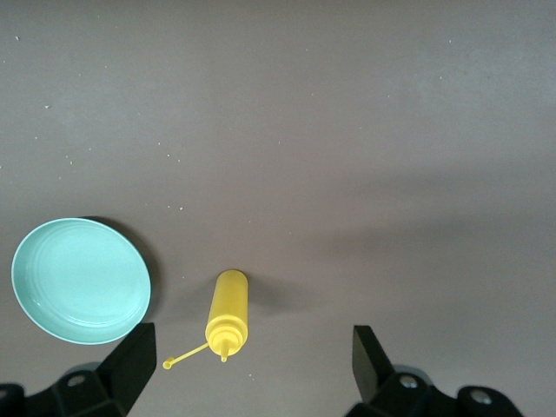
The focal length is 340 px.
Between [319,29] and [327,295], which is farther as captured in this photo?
[327,295]

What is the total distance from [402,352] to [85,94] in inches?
23.91

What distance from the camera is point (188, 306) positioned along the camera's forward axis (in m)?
0.520

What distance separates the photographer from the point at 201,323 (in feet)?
1.729

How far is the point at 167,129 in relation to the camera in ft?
1.506

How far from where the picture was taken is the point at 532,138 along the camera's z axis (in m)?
0.463

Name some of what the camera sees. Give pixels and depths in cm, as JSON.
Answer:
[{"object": "yellow bottle", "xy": [229, 309], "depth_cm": 38.3}]

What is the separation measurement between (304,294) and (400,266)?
0.152 metres

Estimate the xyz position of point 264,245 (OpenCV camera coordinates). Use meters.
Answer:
(-0.023, 0.052, 0.495)

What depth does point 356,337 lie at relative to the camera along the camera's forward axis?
0.139 metres

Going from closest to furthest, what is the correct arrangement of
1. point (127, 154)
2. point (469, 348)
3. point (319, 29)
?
point (319, 29)
point (127, 154)
point (469, 348)

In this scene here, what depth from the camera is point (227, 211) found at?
484mm

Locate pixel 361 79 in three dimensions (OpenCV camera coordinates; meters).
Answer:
(0.109, -0.174, 0.445)

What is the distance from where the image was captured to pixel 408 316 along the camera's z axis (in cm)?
52.4

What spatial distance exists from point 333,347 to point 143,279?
313 millimetres

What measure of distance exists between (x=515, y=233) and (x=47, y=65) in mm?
697

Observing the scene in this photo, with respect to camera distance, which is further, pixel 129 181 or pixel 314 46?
pixel 129 181

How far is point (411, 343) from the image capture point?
53.6 centimetres
